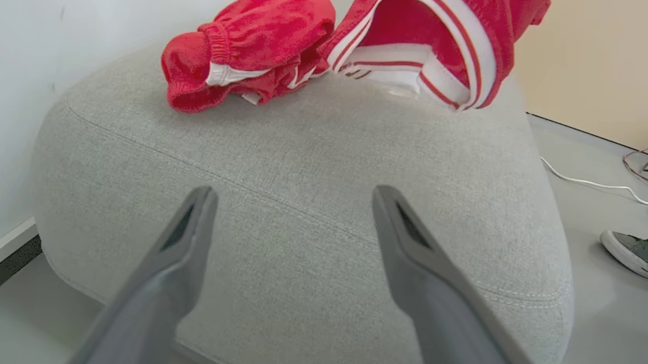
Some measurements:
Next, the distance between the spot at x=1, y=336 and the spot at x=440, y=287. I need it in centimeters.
That's roughly 60.6 cm.
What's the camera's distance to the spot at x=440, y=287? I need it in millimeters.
It's roughly 75 mm from the lens.
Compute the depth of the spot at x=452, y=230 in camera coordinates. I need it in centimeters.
Close to 33.6 cm.
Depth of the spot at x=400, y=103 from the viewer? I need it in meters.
Depth: 0.448 m.
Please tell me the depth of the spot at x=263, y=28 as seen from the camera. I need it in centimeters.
Close to 31.8 cm.
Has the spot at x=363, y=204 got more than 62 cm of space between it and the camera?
nope
